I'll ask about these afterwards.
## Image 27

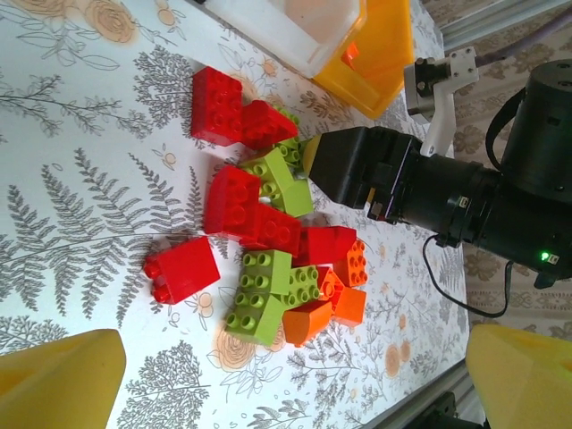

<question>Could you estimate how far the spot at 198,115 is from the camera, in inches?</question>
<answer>9.6in.</answer>
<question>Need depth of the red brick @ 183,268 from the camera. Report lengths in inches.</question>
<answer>8.5in.</answer>
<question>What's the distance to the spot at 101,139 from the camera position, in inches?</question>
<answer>7.9in.</answer>
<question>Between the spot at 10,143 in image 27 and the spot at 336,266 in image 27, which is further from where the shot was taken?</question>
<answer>The spot at 336,266 in image 27.</answer>
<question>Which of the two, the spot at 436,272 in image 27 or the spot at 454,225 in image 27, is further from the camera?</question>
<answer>The spot at 436,272 in image 27.</answer>
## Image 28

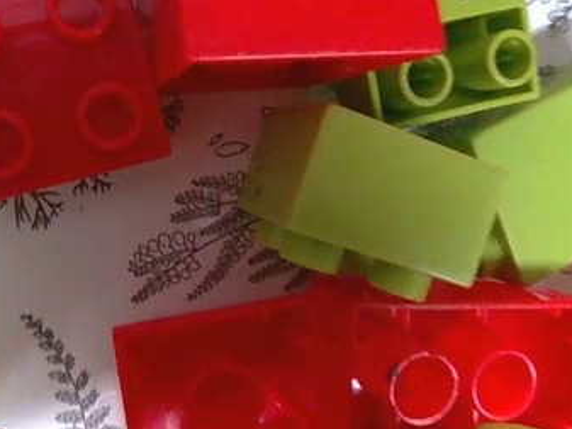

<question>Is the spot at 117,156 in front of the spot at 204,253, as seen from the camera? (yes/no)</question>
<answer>Yes.</answer>
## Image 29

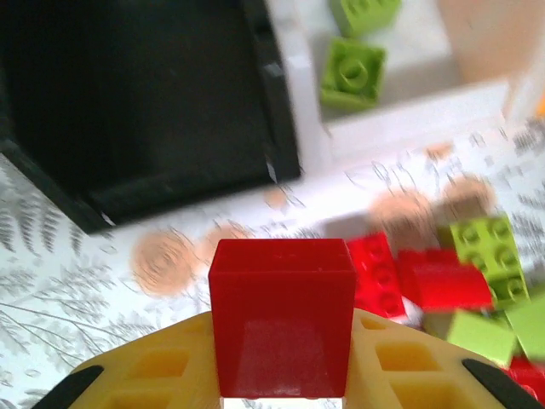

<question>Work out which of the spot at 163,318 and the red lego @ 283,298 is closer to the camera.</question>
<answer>The red lego @ 283,298.</answer>
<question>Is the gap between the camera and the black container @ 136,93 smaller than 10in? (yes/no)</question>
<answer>Yes.</answer>
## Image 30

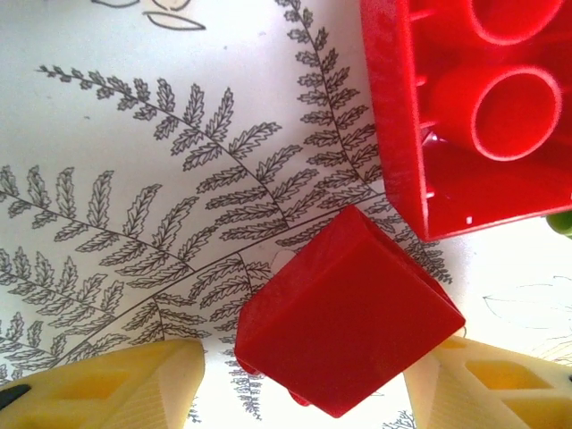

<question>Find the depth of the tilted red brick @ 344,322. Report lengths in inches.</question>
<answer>2.7in.</answer>
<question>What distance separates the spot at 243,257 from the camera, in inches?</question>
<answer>3.2in.</answer>
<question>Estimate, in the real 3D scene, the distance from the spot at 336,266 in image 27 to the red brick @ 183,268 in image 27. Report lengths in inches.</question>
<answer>7.2in.</answer>
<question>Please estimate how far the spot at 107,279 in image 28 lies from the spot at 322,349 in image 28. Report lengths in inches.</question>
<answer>1.6in.</answer>
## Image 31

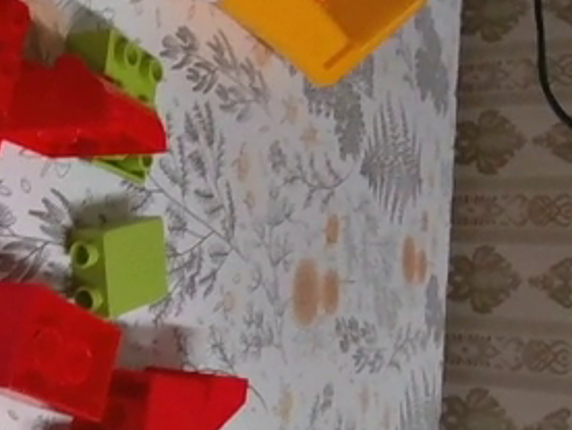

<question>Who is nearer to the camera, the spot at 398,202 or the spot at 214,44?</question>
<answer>The spot at 214,44.</answer>
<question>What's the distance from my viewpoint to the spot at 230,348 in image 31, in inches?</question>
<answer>15.5in.</answer>
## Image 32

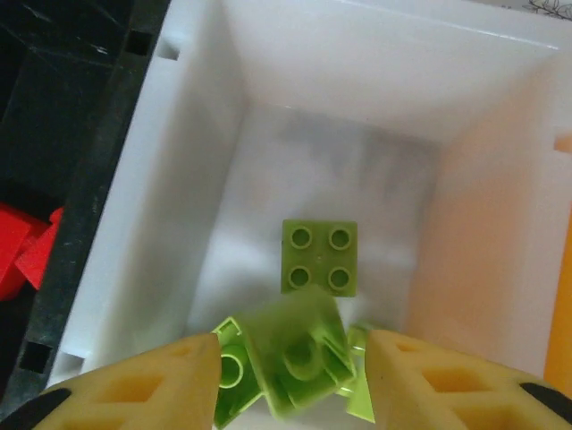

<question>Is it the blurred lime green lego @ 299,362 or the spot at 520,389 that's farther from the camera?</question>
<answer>The blurred lime green lego @ 299,362.</answer>
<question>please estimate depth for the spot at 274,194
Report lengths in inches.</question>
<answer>6.8in.</answer>
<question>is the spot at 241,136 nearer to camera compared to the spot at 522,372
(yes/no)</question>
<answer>No.</answer>
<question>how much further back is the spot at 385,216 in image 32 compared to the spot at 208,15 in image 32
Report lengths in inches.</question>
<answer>2.6in.</answer>
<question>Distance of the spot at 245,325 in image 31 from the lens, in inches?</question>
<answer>16.1in.</answer>
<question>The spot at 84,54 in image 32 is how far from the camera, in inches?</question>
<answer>7.0in.</answer>
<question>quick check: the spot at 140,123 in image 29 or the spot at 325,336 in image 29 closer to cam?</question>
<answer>The spot at 325,336 in image 29.</answer>
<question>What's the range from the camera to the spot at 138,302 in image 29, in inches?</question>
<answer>8.0in.</answer>
